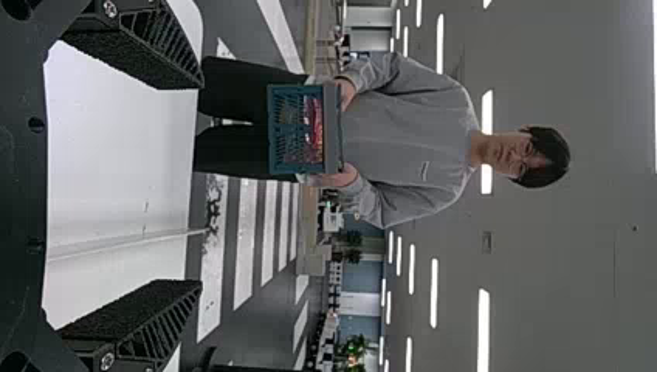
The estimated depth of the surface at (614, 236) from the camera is 207 centimeters.
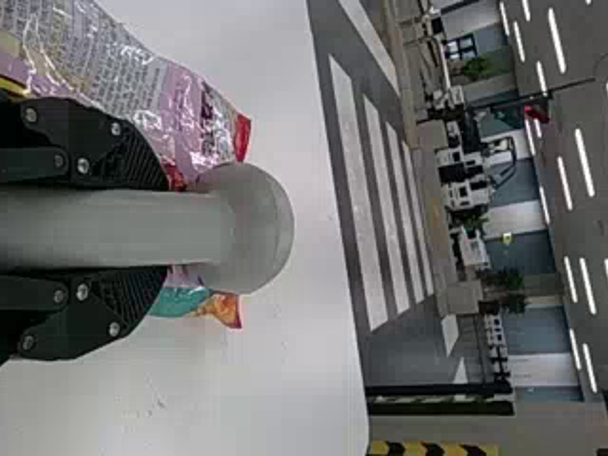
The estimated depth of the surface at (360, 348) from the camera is 285 centimeters.
